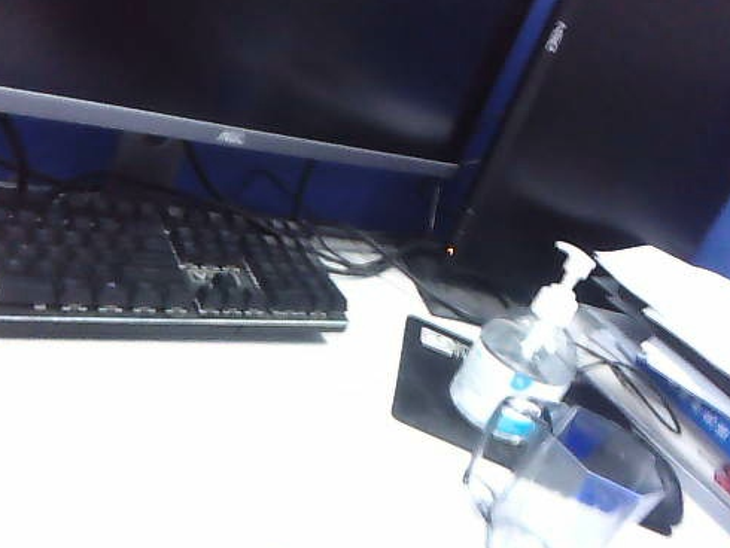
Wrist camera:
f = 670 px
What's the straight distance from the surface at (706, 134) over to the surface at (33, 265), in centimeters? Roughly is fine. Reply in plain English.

Taking depth into account, the surface at (706, 134) and the surface at (33, 265) are 76 cm apart.

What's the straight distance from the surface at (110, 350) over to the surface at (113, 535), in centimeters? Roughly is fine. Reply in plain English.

Taking depth into account, the surface at (110, 350) and the surface at (113, 535) are 17 cm apart.

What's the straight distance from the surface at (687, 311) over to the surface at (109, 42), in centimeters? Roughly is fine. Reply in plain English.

Taking depth into account, the surface at (687, 311) and the surface at (109, 42) are 57 cm apart.

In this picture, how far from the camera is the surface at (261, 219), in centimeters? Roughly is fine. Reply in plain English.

The surface at (261, 219) appears at a camera distance of 65 cm.

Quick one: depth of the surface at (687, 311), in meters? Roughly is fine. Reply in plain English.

From where the picture was taken, the surface at (687, 311) is about 0.68 m away.

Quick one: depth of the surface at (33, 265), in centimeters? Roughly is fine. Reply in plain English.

Relative to the camera, the surface at (33, 265) sits at a depth of 47 cm.

